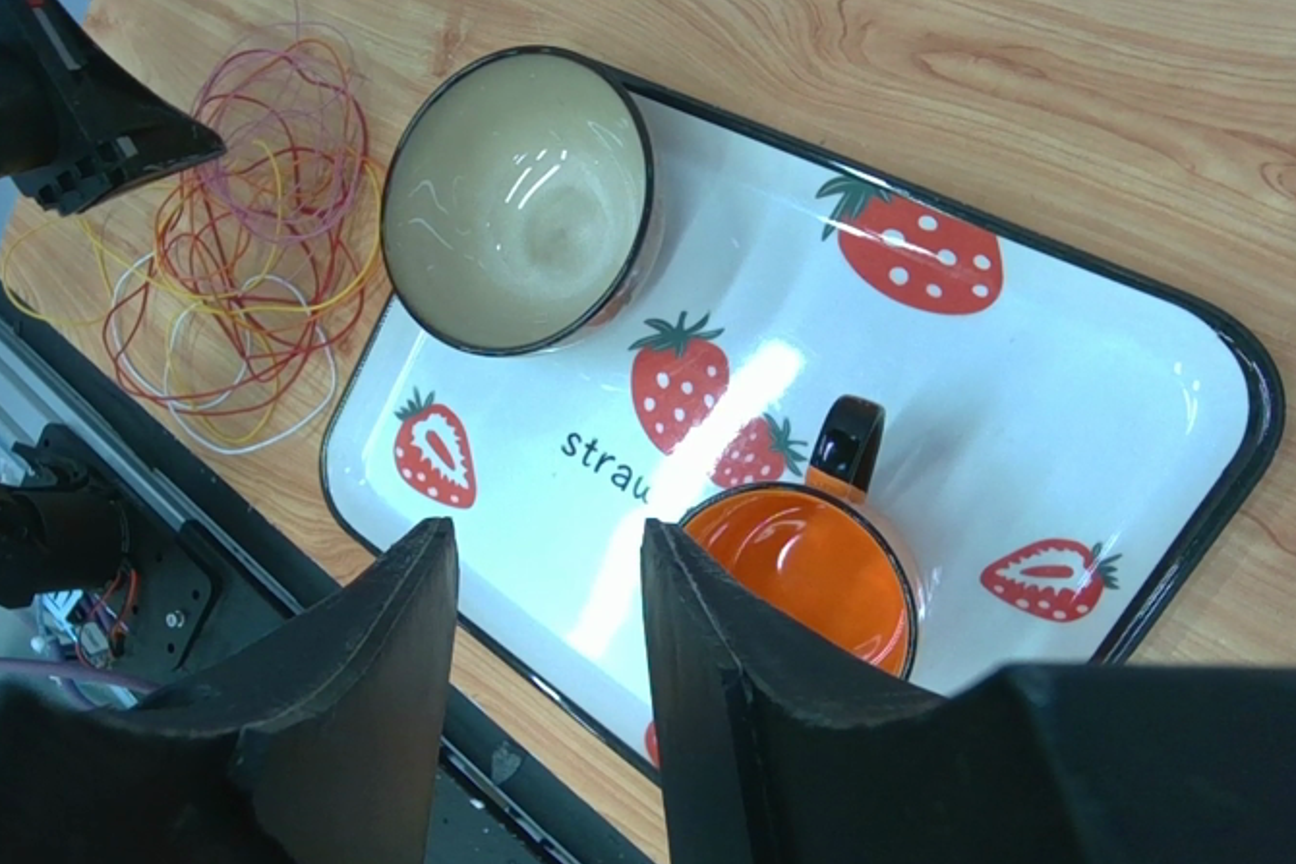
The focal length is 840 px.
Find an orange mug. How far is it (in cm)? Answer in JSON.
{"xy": [807, 549], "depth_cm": 28.3}
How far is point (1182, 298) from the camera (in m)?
0.284
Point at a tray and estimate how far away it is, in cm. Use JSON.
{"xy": [1082, 401], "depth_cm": 30.6}
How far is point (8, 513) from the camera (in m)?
0.448
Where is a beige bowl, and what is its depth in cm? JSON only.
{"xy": [515, 198], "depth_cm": 39.6}
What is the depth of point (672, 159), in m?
0.383
